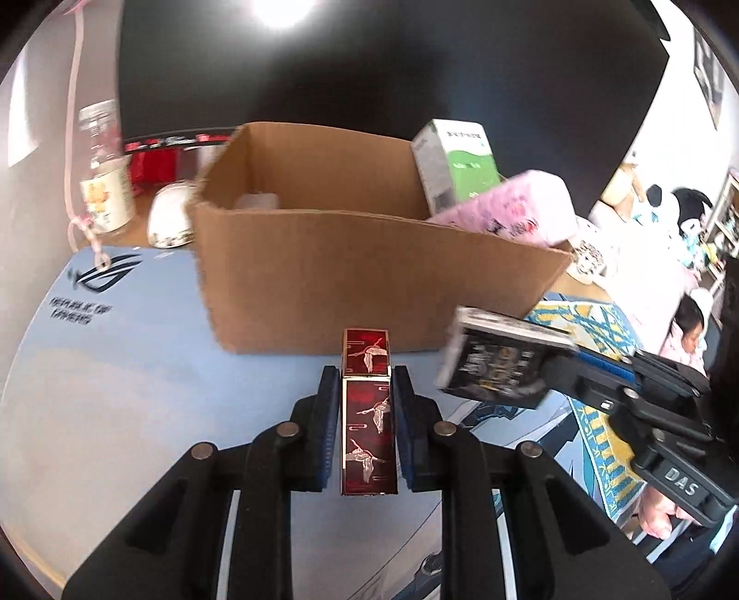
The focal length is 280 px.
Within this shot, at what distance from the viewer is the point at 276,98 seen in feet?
0.64

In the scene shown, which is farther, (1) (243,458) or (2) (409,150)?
(2) (409,150)

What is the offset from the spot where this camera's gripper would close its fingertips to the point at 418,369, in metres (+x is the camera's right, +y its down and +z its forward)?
(0.033, 0.007, 0.043)

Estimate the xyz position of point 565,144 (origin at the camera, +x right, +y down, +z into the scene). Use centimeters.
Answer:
(25.9, -20.5, 25.9)

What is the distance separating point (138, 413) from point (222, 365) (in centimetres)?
6.0

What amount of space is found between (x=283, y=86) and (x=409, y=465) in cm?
27.4

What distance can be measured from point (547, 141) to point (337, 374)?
35.8 centimetres

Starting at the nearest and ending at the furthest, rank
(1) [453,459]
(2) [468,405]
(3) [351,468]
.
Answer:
(1) [453,459], (3) [351,468], (2) [468,405]

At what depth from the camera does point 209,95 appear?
17.3 centimetres

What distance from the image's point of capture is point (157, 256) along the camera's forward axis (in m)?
0.19

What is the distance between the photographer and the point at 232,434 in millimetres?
119

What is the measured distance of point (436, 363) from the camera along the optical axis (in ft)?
0.59

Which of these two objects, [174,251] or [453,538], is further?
[174,251]

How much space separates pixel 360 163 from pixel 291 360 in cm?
19.5

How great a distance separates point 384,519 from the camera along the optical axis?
0.347 feet

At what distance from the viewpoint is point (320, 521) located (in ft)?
0.33

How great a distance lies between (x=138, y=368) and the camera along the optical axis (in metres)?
0.12

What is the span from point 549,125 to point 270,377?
1.257 feet

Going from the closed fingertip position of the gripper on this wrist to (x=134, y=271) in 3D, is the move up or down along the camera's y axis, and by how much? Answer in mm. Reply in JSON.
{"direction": "up", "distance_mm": 59}

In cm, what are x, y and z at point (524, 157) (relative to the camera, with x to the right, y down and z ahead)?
(19.4, -17.7, 27.5)

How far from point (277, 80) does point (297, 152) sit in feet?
0.24

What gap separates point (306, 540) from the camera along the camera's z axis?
92 mm

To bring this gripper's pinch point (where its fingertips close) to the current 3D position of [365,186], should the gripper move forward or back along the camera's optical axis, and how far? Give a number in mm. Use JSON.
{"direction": "forward", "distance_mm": 142}

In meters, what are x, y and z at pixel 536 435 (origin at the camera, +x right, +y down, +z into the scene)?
(0.114, 0.089, 0.151)

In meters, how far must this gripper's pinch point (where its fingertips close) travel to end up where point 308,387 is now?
0.04

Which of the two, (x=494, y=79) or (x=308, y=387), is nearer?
(x=308, y=387)

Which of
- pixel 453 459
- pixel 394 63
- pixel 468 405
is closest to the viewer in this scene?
pixel 453 459
